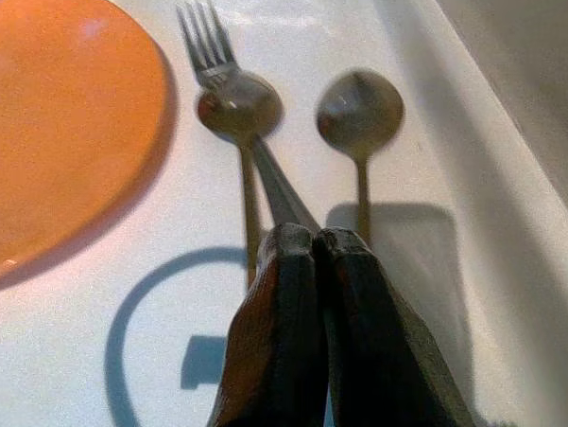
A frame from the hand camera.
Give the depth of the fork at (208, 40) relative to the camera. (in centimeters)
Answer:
24.5
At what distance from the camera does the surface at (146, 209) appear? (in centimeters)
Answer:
16.6
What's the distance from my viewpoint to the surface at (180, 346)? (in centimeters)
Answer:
13.1
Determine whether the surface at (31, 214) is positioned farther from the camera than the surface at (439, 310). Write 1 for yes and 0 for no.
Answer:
1
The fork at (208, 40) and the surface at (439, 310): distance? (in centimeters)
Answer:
21.1
